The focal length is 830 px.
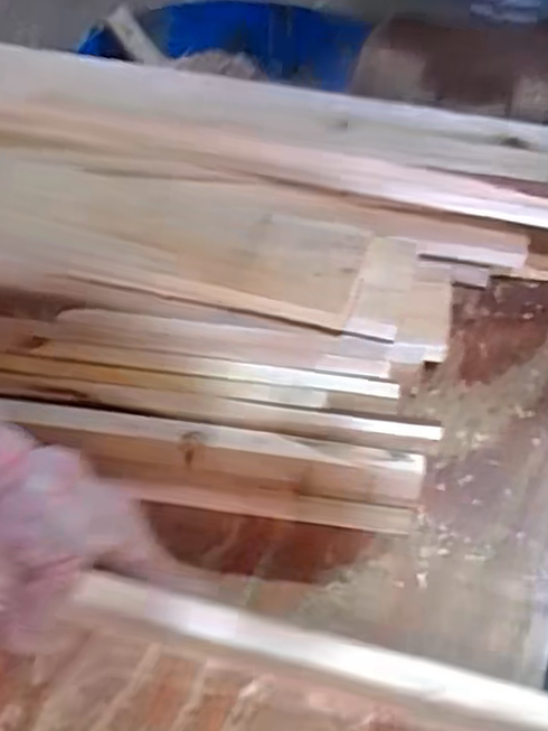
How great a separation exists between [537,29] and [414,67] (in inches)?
6.31

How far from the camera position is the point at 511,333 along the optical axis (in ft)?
2.167

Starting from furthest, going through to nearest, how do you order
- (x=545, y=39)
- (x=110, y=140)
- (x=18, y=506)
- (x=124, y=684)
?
(x=545, y=39), (x=110, y=140), (x=124, y=684), (x=18, y=506)

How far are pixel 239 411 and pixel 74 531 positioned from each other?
14.6cm

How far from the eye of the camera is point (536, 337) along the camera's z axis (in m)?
0.659

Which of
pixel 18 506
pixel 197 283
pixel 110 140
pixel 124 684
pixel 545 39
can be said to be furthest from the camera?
pixel 545 39

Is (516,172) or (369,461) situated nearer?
(369,461)

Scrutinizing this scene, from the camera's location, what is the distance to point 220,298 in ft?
1.767

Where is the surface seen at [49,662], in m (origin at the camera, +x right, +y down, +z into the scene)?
(-0.128, 0.168, 0.495)

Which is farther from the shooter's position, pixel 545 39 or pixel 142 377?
pixel 545 39

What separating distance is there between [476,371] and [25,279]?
1.120 feet

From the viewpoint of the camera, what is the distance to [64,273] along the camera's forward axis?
58.4 centimetres

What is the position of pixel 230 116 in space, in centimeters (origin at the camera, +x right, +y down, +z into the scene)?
(-3.4, -19.6, 64.5)

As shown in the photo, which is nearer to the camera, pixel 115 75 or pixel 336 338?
pixel 336 338

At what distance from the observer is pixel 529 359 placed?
64.6 centimetres

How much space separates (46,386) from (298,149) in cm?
25.2

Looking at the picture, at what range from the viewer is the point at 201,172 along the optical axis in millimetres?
660

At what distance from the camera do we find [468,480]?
1.889 ft

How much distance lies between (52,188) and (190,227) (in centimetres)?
10.4

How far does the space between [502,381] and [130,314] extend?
0.283 m

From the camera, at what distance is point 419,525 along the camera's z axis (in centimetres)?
55.4

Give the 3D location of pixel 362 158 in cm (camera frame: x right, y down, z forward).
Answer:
(6.6, -15.5, 61.2)

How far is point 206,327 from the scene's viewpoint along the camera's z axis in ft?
1.841
